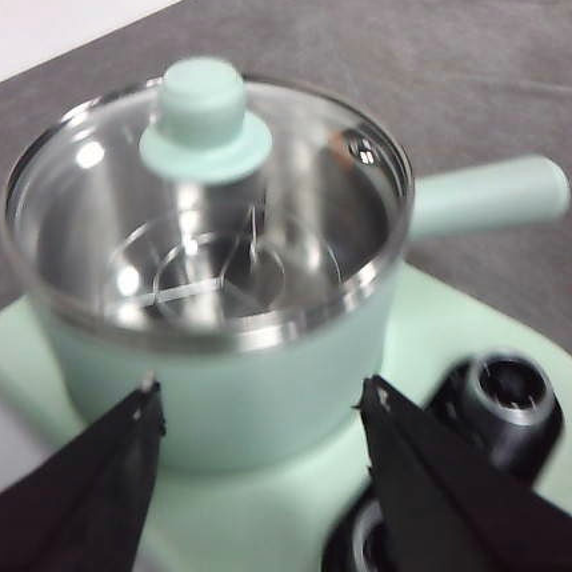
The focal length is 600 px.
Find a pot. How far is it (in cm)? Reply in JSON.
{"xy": [207, 226], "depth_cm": 24.6}
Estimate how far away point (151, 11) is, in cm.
69.2
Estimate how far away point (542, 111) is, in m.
0.532
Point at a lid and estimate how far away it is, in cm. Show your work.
Pixel: (207, 171)
Endpoints: (24, 153), (386, 271)
Size in pixels = √((386 - 24)² + (271 - 153)²) = 381 px
Actual size ≈ 15.1 cm
Distance = focal length · actual size / size in pixels = 600 · 15.1 / 381 = 23.8 cm
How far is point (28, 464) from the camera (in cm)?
18.5
